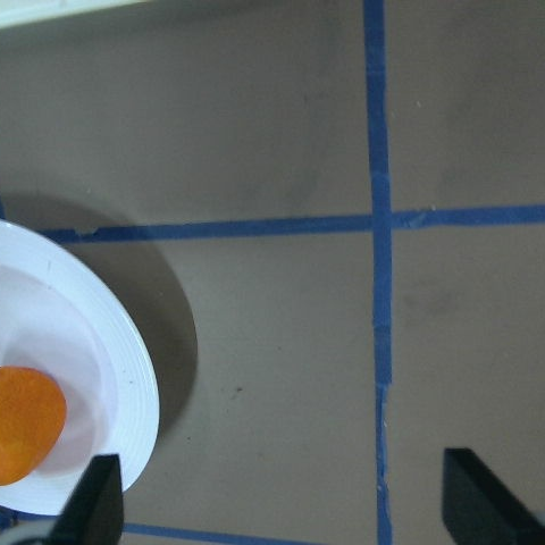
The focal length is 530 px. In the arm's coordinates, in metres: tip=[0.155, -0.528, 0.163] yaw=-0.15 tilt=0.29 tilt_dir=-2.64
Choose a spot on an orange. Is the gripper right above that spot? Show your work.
Orange: at (3, 422)
Going straight down, the gripper lands at: (322, 292)
Error right in the picture ~ -0.188 m
Error up in the picture ~ -0.077 m
Picture right, in the arm's axes = (cos(yaw), sin(yaw)) = (cos(-0.15), sin(-0.15)) = (0.989, -0.149)
Picture up, in the arm's axes = (-sin(yaw), cos(yaw)) = (0.149, 0.989)
Move = error right * picture right + error up * picture up = -0.188 * (0.989, -0.149) + (-0.077) * (0.149, 0.989) = (-0.197, -0.048) m
Goal = tip + move = (0.155, -0.528) + (-0.197, -0.048) = (-0.042, -0.576) m
Length of the move = sqrt((-0.197)**2 + (-0.048)**2) = 0.203 m
Lined up (within 0.02 m)? 0.203 >= 0.02, so no
